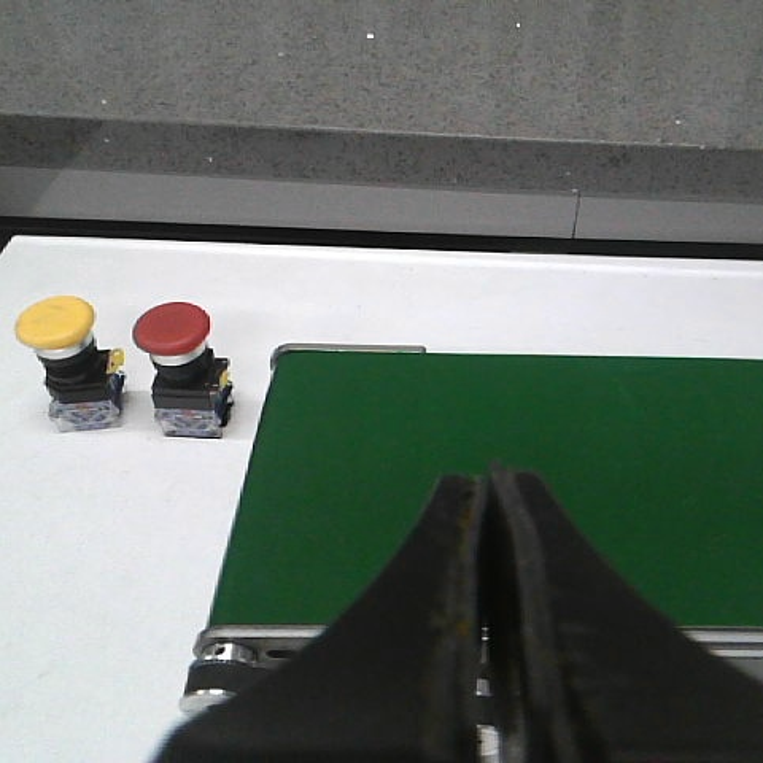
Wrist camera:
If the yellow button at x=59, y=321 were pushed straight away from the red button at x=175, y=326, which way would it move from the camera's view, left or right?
Left.
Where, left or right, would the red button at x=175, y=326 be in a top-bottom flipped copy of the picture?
Left.
